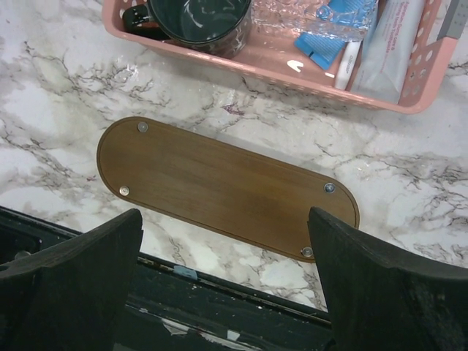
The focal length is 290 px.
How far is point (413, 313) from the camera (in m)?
0.060
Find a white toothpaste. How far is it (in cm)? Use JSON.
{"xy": [399, 44], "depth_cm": 26.7}
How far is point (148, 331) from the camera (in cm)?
38.9
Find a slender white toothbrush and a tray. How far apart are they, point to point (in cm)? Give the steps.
Slender white toothbrush: pixel (347, 61), depth ≈ 30.7 cm
Tray: pixel (227, 187), depth ≈ 32.2 cm
Offset across the image ≈ 18.9 cm
Depth offset = 32.2 − 30.7 = 1.5 cm
Distance = √(offset across the image² + depth offset²) = √(18.9² + 1.5²) = 19.0 cm
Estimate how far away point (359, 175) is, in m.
0.329
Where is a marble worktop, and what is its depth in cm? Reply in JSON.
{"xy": [58, 95], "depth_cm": 35.8}
